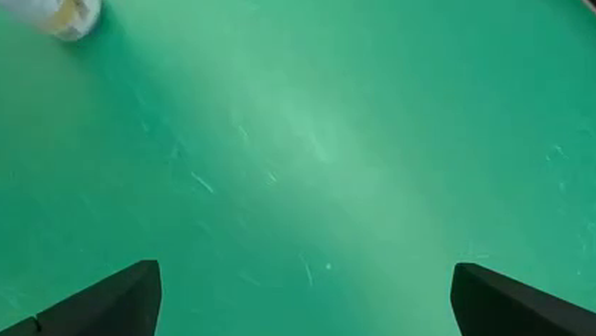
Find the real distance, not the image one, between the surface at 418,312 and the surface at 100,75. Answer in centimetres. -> Estimated: 30 cm.
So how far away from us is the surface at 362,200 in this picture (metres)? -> Its depth is about 0.34 m.
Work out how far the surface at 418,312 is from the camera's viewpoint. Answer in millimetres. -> 318 mm.
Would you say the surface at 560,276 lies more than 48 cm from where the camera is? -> No.
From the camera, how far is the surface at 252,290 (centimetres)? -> I'd estimate 33 cm.
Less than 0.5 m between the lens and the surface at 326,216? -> Yes.
